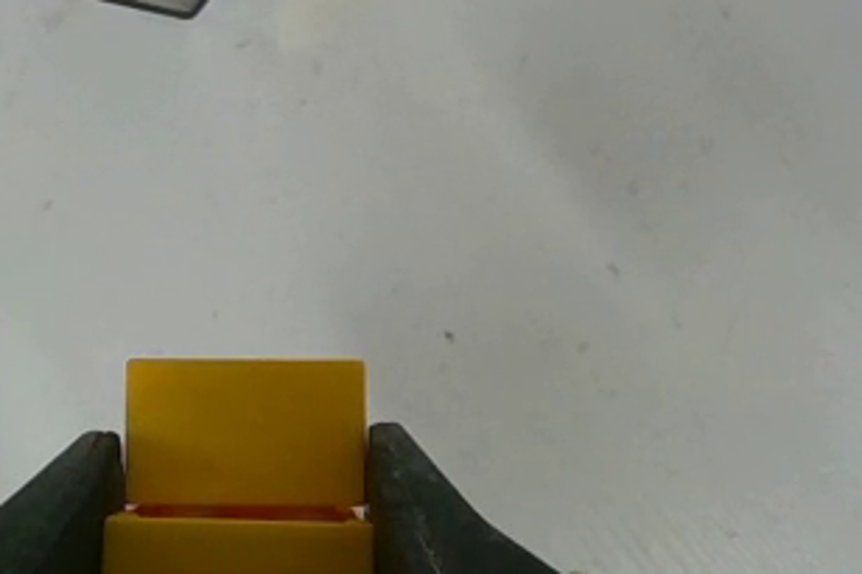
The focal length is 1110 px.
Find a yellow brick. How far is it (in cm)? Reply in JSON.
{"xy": [219, 432], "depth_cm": 14.2}
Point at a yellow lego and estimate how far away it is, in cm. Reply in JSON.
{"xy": [239, 553], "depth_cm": 12.8}
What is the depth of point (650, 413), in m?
0.265
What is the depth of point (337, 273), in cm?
31.8
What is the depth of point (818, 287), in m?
0.241
